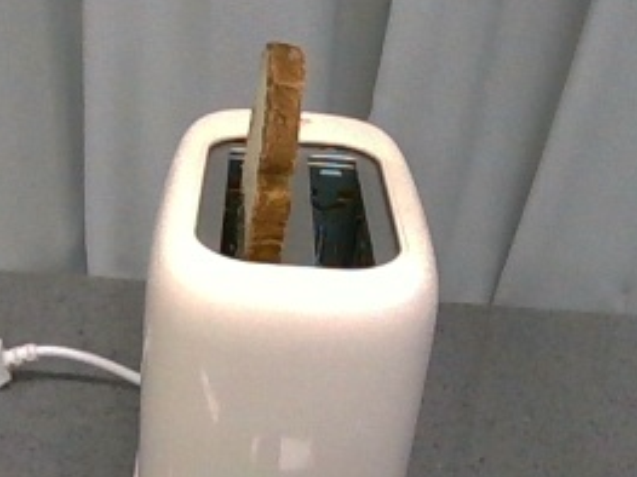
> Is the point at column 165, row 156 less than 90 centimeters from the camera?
Yes
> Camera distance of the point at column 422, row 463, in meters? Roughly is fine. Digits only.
0.56
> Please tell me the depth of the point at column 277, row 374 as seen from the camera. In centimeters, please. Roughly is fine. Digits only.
40
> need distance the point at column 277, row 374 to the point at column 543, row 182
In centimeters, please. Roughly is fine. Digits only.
34
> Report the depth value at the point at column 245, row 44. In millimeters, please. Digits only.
653
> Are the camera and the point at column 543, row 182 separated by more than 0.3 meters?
Yes
